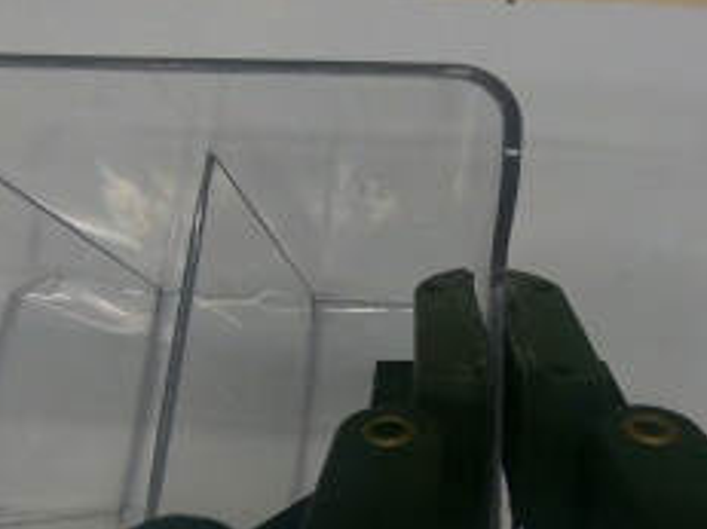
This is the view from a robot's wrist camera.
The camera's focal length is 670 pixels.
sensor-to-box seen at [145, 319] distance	19 centimetres
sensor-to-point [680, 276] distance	17 centimetres
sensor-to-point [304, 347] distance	18 centimetres
